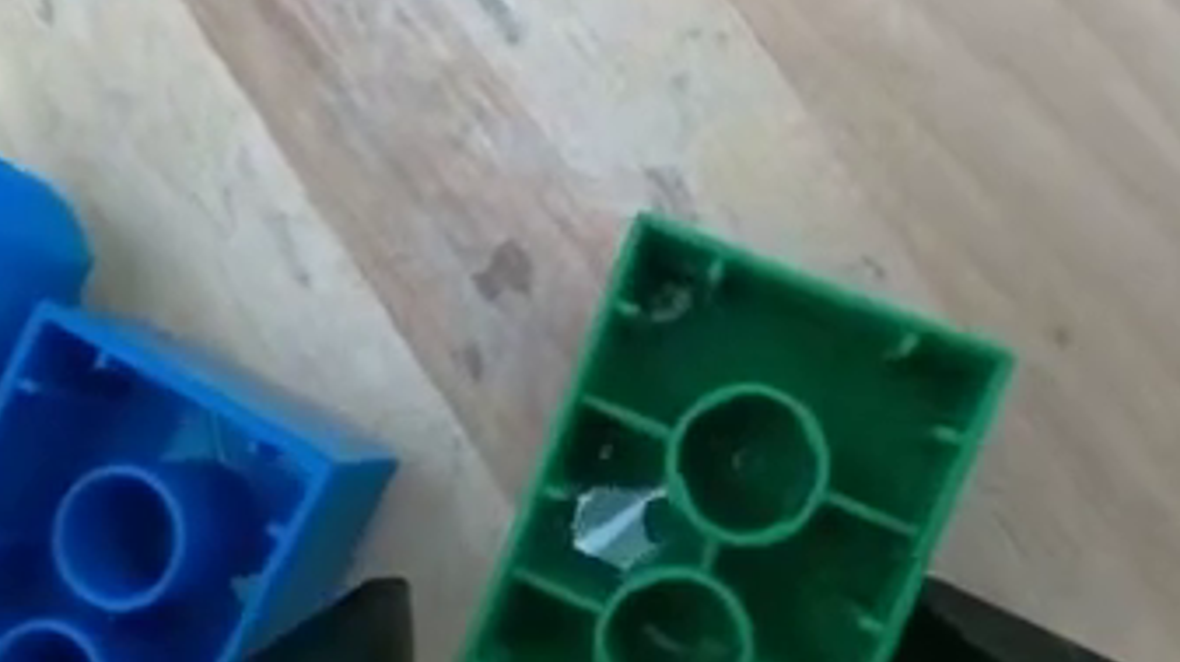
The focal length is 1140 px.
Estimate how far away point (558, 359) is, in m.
0.116
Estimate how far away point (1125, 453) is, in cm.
10.7
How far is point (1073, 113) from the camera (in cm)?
10.9
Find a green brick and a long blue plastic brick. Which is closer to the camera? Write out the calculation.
Green brick: at (782, 404), depth ~ 8.7 cm
Long blue plastic brick: at (159, 509), depth ~ 10.8 cm
Depths: 8.7 < 10.8
Closer to the camera: green brick
